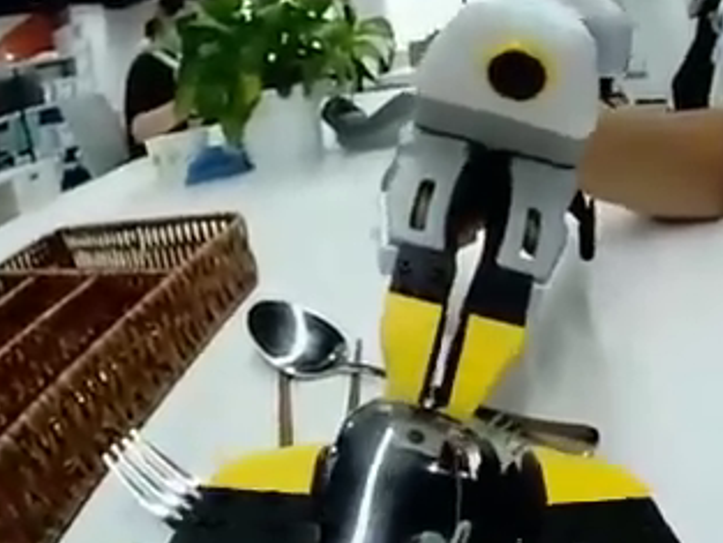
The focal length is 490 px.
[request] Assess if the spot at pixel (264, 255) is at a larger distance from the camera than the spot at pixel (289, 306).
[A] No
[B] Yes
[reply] B
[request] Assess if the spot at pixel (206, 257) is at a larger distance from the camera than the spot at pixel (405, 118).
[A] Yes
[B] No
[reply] B
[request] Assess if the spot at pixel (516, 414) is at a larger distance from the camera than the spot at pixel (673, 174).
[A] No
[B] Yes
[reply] A
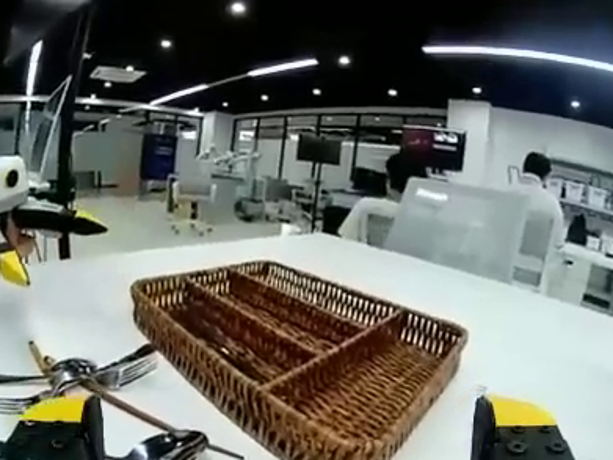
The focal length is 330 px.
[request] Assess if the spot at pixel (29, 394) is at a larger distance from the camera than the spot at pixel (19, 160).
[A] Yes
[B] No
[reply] B
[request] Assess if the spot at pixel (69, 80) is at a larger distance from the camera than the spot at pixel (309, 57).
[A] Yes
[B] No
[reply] B
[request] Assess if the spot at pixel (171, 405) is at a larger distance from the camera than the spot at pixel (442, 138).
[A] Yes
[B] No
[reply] B
